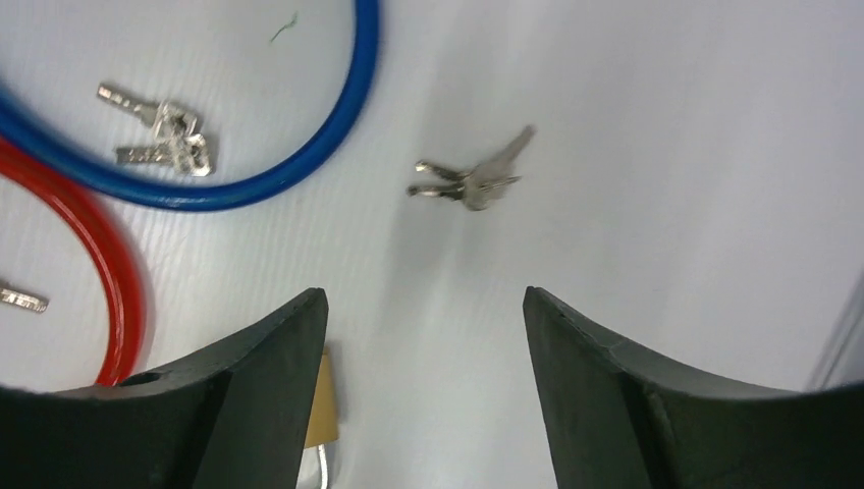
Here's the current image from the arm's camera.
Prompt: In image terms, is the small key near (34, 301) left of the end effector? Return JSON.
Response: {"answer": true}

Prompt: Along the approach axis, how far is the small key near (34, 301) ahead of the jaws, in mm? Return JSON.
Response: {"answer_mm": 26}

